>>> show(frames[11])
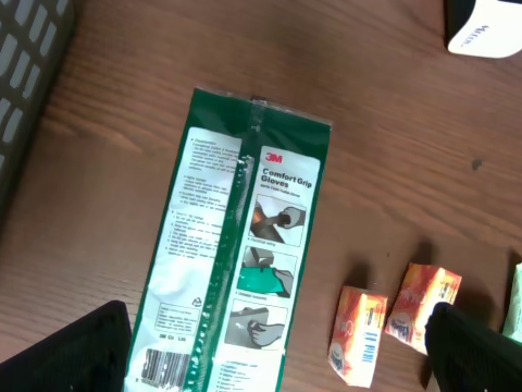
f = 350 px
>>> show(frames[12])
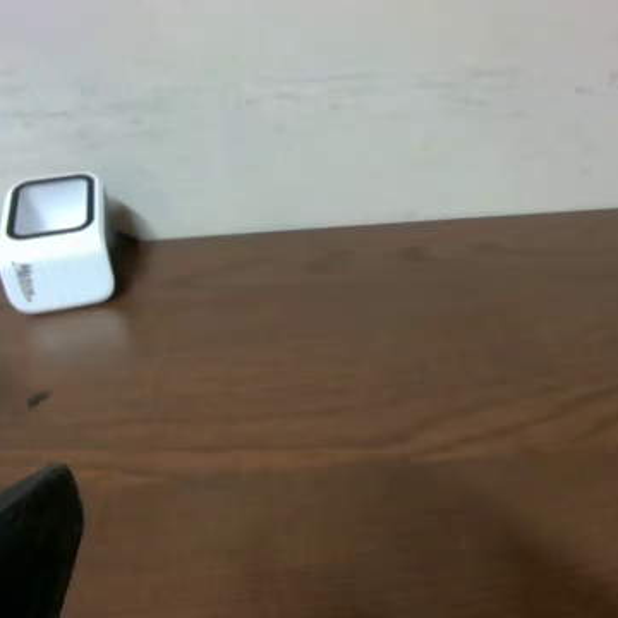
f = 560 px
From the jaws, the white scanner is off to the left as seen in the photo.
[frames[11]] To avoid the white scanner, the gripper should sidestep left.
